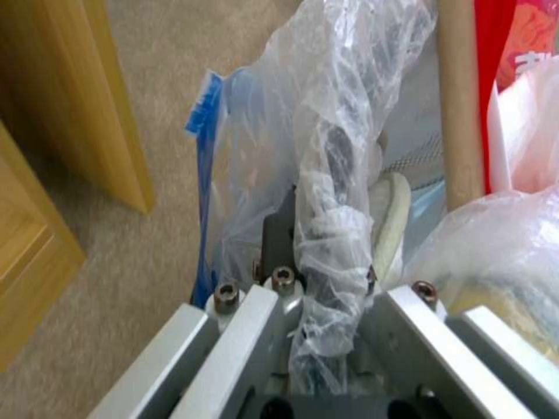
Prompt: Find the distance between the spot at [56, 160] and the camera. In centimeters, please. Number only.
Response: 50.8

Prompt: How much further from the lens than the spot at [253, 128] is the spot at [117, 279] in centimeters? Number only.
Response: 29.5

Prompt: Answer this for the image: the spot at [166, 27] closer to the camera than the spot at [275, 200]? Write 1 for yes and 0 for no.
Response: 0

